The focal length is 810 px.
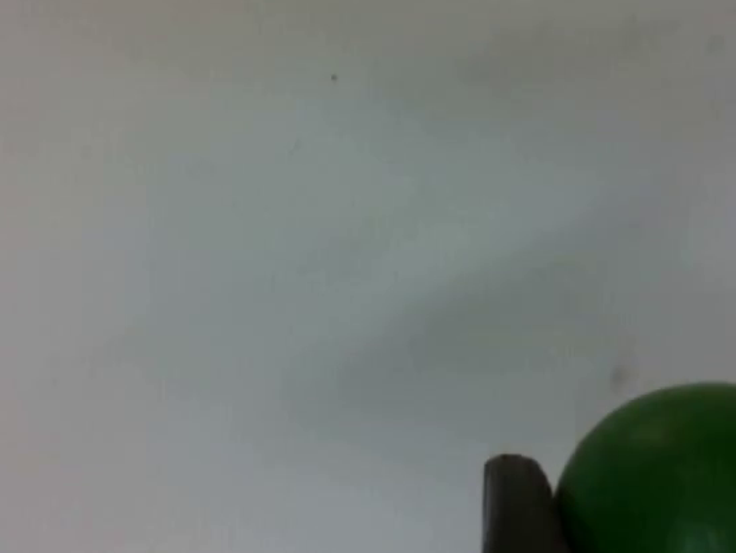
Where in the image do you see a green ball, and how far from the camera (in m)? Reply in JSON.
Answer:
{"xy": [693, 491], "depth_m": 0.096}

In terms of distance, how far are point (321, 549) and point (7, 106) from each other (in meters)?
0.152

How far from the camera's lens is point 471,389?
228mm

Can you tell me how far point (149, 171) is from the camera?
23.5 centimetres

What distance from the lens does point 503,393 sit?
22.8cm

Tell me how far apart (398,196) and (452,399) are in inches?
2.35

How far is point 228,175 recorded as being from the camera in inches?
9.23

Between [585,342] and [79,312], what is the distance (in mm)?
142

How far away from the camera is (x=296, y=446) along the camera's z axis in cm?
22.8

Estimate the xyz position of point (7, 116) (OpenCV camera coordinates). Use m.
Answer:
(-0.102, -0.045, 0.236)

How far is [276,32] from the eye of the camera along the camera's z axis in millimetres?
240

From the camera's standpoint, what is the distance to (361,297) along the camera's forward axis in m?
0.231

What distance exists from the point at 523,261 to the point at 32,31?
155mm

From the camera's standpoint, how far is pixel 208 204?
233 mm

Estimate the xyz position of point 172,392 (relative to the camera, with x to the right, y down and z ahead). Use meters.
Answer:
(-0.054, 0.032, 0.228)
